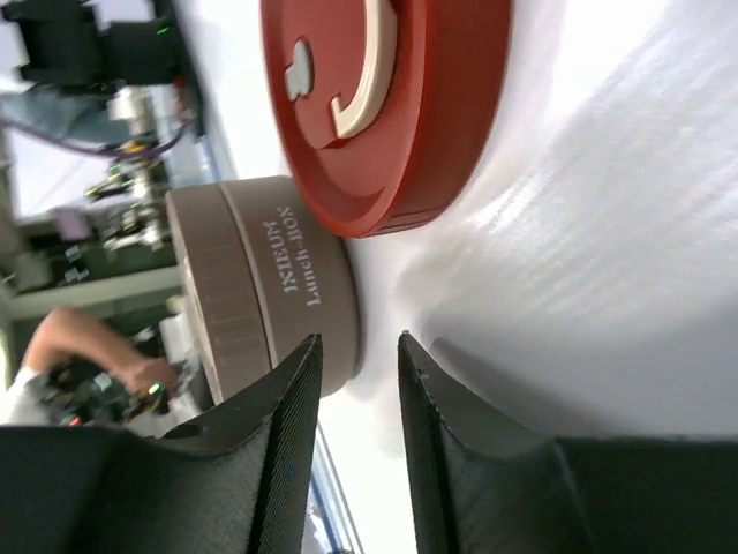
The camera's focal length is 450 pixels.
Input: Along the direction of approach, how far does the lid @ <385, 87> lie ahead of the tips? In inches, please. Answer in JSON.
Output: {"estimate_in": 1.1}
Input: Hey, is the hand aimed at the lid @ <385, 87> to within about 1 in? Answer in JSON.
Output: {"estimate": false}
